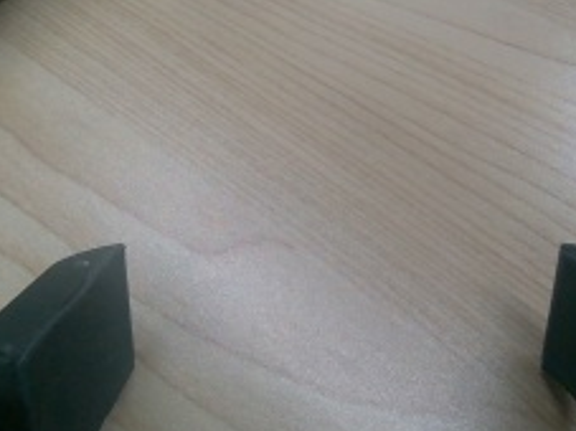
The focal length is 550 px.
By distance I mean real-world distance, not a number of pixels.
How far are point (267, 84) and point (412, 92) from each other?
3.6 cm

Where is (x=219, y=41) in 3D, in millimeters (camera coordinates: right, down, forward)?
(-18, -45, 146)

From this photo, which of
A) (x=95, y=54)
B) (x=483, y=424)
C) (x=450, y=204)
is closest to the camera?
(x=483, y=424)

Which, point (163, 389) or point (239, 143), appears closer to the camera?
point (163, 389)

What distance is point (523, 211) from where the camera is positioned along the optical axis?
11.8 cm

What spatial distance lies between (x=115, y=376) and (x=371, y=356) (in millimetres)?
46

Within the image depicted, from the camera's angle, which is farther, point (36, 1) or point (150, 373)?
point (36, 1)

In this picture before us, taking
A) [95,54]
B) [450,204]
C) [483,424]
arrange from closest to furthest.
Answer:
[483,424] → [450,204] → [95,54]

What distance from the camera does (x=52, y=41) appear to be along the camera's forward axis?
146 mm

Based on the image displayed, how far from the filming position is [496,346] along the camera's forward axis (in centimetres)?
10.2

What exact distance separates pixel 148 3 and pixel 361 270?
98 mm

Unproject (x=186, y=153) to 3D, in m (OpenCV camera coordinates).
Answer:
(-0.023, -0.014, 0.127)

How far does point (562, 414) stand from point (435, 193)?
0.050 meters

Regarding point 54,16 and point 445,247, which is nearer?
point 445,247

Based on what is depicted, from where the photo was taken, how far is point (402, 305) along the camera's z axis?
10.7 centimetres

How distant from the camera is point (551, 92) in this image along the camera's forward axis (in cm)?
13.6

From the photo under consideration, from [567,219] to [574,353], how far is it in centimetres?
4.5

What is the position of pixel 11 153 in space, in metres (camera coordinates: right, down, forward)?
(-0.063, -0.014, 0.127)

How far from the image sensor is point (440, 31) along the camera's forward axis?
0.148 metres

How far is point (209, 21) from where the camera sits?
5.92 inches

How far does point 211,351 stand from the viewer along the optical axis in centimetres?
10.2

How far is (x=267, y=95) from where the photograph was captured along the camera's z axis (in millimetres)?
136

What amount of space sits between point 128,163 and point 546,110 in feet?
0.327
